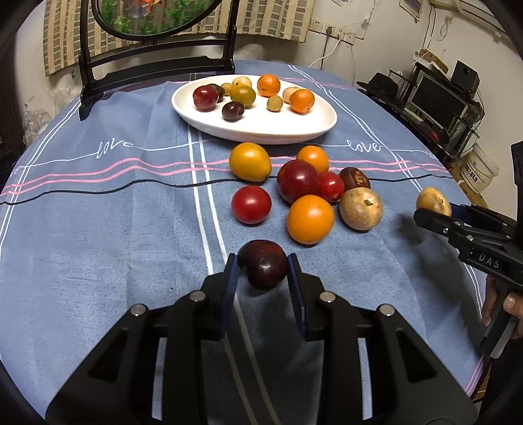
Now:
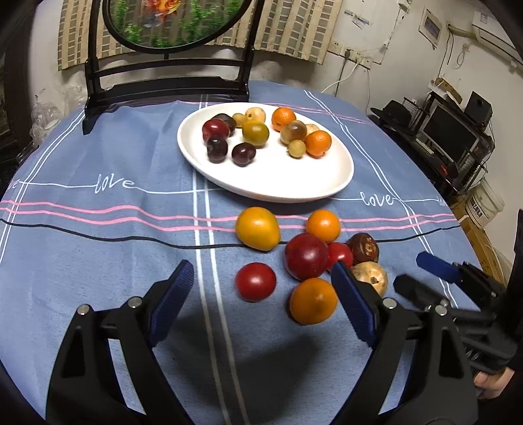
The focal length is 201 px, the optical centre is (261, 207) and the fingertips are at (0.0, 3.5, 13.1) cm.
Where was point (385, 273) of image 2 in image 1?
[378, 196]
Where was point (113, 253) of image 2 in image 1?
[114, 201]
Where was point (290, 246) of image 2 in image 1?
[281, 171]
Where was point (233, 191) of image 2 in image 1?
[226, 136]
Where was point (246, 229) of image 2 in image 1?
[239, 159]
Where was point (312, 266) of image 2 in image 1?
[304, 185]
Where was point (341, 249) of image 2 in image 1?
[331, 177]
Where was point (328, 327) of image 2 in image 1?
[329, 250]
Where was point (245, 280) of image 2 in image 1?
[241, 202]
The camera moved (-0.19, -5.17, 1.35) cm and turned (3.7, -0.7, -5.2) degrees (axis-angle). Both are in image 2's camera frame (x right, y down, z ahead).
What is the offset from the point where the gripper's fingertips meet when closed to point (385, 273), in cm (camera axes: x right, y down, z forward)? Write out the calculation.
Match in image 1: (378, 196)
Lens distortion: too large to triangulate
Estimated depth: about 15.9 cm
Right of the camera: about 11.9 cm
Down from the camera: about 6.3 cm
Offset = (right, down, depth) - fingertips = (11.9, 6.3, 15.9) - (0.0, 3.5, 13.1) = (11.9, 2.8, 2.8) cm
Is that point where the fingertips would close? no
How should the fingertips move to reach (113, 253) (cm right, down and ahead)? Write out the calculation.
Match in image 1: (114, 201)
Lens distortion: too large to triangulate
Estimated depth: about 14.5 cm
Right of the camera: about -13.6 cm
Down from the camera: about 4.3 cm
Offset = (right, down, depth) - fingertips = (-13.6, 4.3, 14.5) - (0.0, 3.5, 13.1) = (-13.6, 0.8, 1.4) cm
Is that point where the fingertips would close? no
